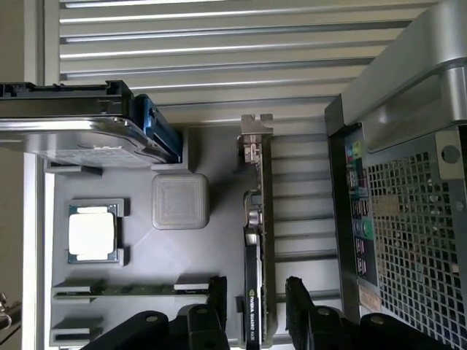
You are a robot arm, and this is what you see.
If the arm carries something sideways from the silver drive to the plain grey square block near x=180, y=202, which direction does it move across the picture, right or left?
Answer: right
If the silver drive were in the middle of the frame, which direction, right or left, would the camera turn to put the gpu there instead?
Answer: right
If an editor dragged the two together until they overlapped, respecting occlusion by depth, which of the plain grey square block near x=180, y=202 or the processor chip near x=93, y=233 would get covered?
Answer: the processor chip
